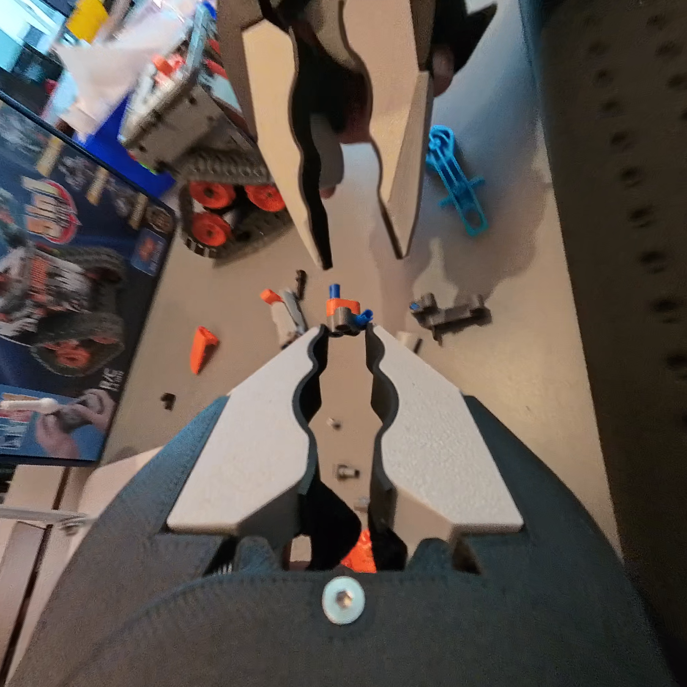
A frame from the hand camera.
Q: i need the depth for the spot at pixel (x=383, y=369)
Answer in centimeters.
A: 10.4
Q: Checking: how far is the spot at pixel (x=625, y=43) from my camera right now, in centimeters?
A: 17.7
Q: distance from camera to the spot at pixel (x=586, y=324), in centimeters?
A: 14.8
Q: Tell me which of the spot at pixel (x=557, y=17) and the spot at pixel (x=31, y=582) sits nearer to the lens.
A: spot at pixel (x=557, y=17)
